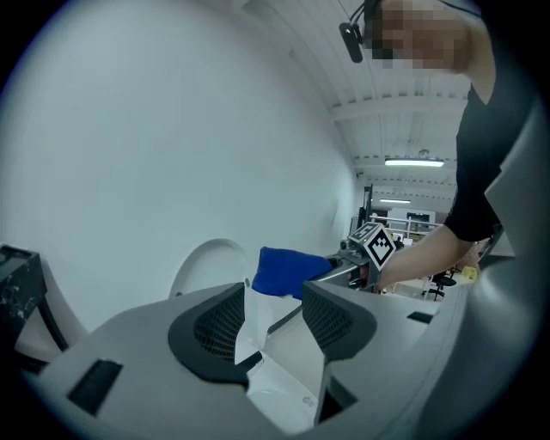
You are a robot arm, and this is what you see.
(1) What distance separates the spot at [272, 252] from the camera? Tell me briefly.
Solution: Estimated at 0.253 m.
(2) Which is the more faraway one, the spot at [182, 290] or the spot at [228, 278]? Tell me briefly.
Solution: The spot at [228, 278] is the farther one.
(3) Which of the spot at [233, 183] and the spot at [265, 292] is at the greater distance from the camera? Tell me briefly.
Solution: That's the spot at [233, 183].
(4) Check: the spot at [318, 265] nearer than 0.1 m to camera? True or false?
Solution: False.
